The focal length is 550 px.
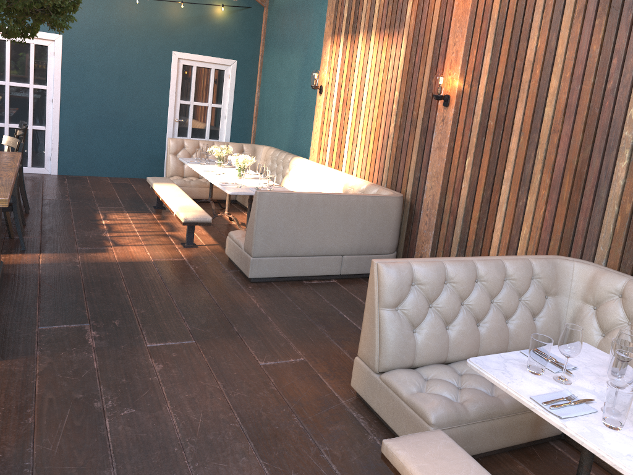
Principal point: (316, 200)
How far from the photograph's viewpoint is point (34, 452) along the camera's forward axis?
2.48 meters

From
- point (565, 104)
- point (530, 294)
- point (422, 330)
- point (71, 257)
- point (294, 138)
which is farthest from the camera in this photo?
point (294, 138)

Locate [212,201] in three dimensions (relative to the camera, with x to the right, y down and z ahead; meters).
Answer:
(-1.45, 0.02, 7.60)

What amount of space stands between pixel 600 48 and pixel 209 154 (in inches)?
195

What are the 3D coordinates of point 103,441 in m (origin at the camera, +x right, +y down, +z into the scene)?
(-1.02, 1.15, 2.61)

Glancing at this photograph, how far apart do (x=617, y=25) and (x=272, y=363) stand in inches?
127

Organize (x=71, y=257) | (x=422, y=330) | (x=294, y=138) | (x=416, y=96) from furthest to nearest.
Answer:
(x=294, y=138)
(x=416, y=96)
(x=71, y=257)
(x=422, y=330)

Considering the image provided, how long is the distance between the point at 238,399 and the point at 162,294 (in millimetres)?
1643

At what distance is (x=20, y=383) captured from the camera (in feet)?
9.85

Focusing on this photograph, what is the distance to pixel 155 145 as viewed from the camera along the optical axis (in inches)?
373

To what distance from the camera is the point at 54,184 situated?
815 centimetres

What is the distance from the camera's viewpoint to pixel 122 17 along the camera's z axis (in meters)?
8.83

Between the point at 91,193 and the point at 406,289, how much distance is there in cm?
607

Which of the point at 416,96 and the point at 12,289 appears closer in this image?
the point at 12,289

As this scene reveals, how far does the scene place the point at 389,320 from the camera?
3034mm

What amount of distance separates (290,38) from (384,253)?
4661mm

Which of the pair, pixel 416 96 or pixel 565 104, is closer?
pixel 565 104

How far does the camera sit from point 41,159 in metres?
8.81

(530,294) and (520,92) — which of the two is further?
(520,92)

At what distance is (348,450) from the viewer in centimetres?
277

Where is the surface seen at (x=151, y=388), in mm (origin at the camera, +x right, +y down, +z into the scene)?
(-939, 1065, 3107)

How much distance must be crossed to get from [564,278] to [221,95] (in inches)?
293

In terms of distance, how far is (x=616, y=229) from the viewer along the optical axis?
3.66 meters
